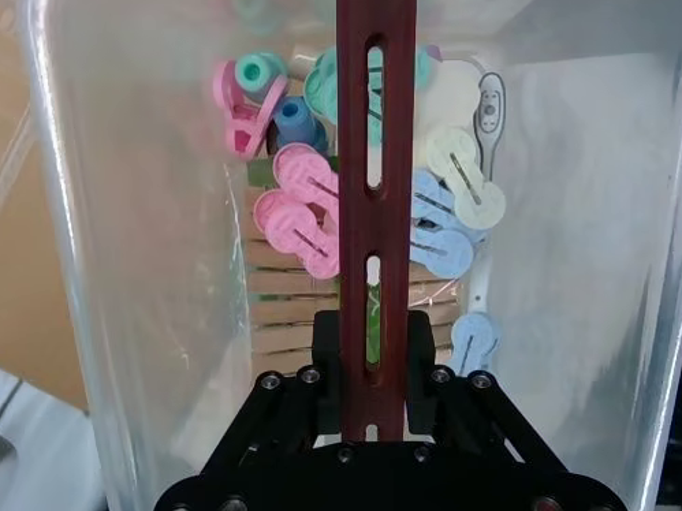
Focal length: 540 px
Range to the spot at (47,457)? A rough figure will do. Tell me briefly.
Approximately 727 millimetres.
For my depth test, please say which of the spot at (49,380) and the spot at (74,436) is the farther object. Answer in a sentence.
The spot at (74,436) is deeper.
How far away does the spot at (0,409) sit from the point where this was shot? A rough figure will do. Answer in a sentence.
The camera is 641 millimetres from the spot at (0,409).
